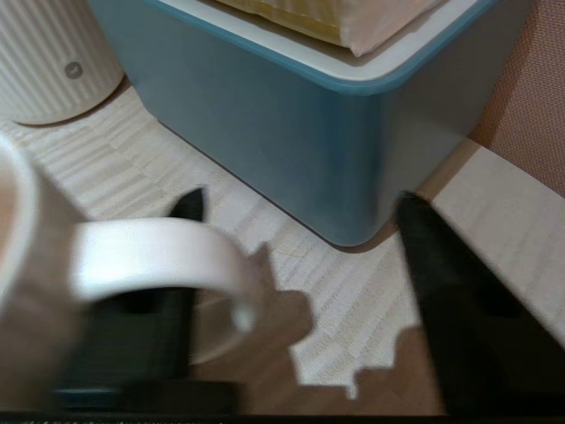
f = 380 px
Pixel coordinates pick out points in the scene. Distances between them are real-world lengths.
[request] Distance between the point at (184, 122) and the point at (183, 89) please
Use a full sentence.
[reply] distance from the point at (184, 122) to the point at (183, 89) is roughly 0.027 meters
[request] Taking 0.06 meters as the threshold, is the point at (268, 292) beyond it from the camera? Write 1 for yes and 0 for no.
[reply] 1
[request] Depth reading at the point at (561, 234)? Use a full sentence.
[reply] Relative to the camera, the point at (561, 234) sits at a depth of 0.157 meters.
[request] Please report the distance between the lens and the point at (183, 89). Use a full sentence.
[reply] The point at (183, 89) sits 0.169 meters from the camera.
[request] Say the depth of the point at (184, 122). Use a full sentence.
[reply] Looking through the camera, the point at (184, 122) is about 0.194 meters away.
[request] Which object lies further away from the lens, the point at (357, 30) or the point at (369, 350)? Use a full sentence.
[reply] For the point at (357, 30) versus the point at (369, 350), the deeper object is the point at (369, 350).
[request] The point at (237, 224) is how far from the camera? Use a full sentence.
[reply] The camera is separated from the point at (237, 224) by 0.177 meters.
